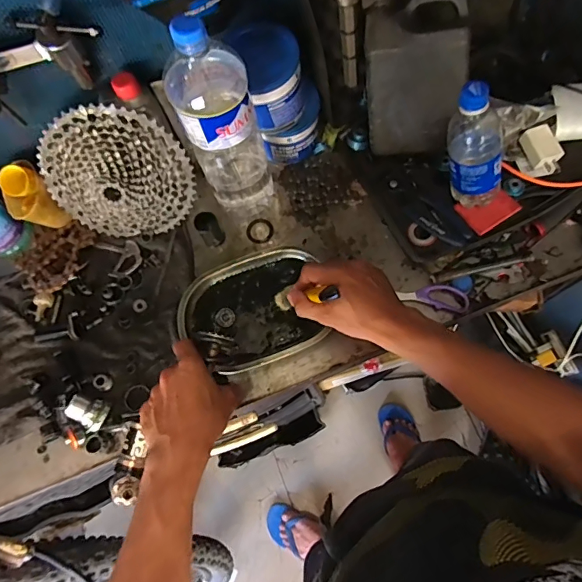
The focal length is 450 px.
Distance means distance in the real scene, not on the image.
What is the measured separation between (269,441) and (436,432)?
20.45 inches

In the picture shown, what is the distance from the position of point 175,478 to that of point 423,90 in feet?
1.723

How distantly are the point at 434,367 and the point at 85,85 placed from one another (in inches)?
20.98

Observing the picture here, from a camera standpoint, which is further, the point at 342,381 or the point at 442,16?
the point at 342,381

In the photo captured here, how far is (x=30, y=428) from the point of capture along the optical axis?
62.1cm

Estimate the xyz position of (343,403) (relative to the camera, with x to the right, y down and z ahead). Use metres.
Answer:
(0.166, 0.347, 1.386)

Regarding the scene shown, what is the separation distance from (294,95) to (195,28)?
0.197 meters

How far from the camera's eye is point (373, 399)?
1.434 meters

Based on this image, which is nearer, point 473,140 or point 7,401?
point 473,140

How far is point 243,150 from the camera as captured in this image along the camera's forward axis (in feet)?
2.305

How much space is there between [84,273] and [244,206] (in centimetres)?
25.2

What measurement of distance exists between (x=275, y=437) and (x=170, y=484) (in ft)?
2.830

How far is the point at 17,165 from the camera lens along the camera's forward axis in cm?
62.9

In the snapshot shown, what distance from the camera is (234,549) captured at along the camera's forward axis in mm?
1322

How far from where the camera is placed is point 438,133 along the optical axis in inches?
23.01

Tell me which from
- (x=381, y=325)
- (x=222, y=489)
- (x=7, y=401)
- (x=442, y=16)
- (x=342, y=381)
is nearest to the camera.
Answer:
(x=381, y=325)

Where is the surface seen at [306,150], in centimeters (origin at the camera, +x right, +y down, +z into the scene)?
(2.6, -22.2, 70.4)

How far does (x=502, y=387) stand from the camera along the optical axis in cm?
42.7

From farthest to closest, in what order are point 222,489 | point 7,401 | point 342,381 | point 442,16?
point 222,489
point 342,381
point 7,401
point 442,16

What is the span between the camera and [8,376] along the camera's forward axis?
65.2 cm

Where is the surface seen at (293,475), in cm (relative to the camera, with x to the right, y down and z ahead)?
(1.2, 55.8, 136.7)

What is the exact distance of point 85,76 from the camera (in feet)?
1.819
